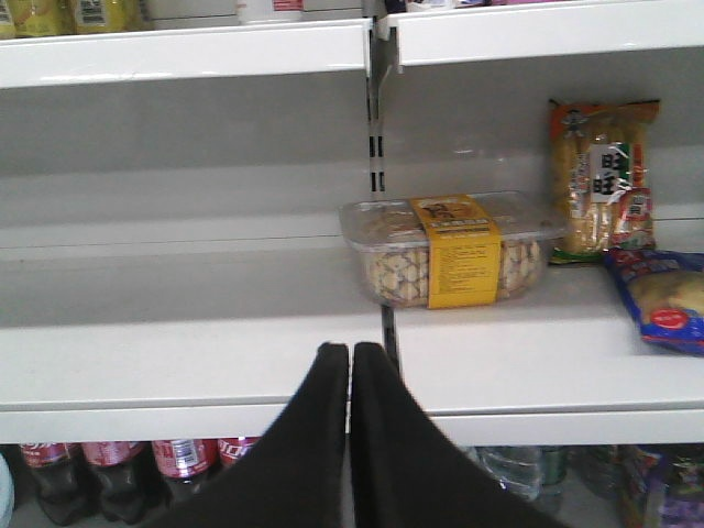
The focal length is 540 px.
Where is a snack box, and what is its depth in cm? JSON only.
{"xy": [387, 235], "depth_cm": 57.5}
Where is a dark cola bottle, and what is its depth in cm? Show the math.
Location: (187, 462)
Endpoints: (160, 472), (219, 467)
Size in the image = √((219 − 160)² + (472 − 467)²) = 59 px
Real size ≈ 7.1 cm
Depth = focal length × real size / size in the image = 540 × 7.1 / 59 = 65.0 cm
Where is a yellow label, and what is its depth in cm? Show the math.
Location: (463, 233)
Endpoints: (430, 255), (499, 242)
Size in the image = √((499 − 430)² + (255 − 242)²) = 70 px
Real size ≈ 7.1 cm
Depth = focal length × real size / size in the image = 540 × 7.1 / 70 = 54.8 cm
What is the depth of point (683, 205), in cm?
73.6
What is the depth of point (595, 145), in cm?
66.0
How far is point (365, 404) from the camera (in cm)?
9.0
